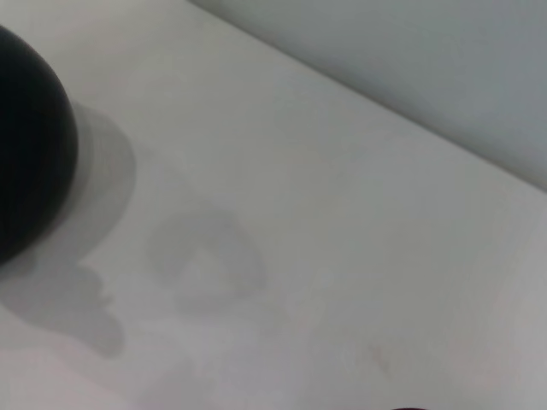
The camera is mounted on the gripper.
Q1. What's the z-distance of the spot at pixel <2, 278> from the camera in centimetres? A rough figure will do.
A1. 23 cm.

Q2. How far from the camera would you say the spot at pixel <304, 47> is in centimetres? A rough figure will do.
A2. 32 cm.

Q3. Say the depth of the spot at pixel <491, 188>. Answer in centimetres. A rough figure will do.
A3. 27 cm.

Q4. I want to know how far the spot at pixel <394, 276> is from the camera. Answer in centimetres. A rough figure will do.
A4. 23 cm.

